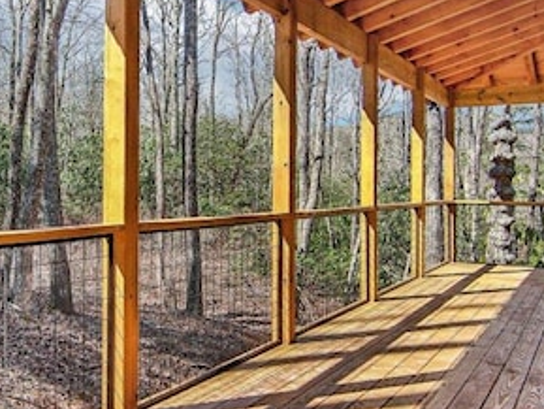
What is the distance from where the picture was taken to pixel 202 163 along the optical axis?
1356 cm

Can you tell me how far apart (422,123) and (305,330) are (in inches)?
147

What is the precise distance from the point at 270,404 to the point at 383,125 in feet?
58.6

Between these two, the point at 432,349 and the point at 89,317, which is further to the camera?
the point at 89,317

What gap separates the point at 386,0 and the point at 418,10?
1.79ft

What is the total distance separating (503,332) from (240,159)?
386 inches

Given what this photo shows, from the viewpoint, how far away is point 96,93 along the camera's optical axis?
15.1 metres

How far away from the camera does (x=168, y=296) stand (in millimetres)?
9665

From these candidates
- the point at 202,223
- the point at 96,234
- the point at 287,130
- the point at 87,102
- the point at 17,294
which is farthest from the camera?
the point at 87,102

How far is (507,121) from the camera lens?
11.2m

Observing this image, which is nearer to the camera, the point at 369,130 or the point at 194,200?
the point at 369,130

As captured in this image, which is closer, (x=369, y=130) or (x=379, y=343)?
(x=379, y=343)

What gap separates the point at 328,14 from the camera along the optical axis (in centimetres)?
518

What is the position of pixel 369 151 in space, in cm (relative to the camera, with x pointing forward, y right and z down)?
(637, 90, -51)

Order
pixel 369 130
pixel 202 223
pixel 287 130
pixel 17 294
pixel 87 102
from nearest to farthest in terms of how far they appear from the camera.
pixel 202 223 → pixel 287 130 → pixel 369 130 → pixel 17 294 → pixel 87 102

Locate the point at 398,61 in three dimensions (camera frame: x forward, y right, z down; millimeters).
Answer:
(7078, 1293, -1523)

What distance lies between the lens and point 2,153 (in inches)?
407

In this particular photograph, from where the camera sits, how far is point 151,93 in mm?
12806

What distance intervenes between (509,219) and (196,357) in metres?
6.45

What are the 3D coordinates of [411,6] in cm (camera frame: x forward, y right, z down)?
(576, 116, -171)

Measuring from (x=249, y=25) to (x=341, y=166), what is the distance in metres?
6.27

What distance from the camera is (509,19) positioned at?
6.82 m

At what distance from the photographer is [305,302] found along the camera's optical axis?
12.0m
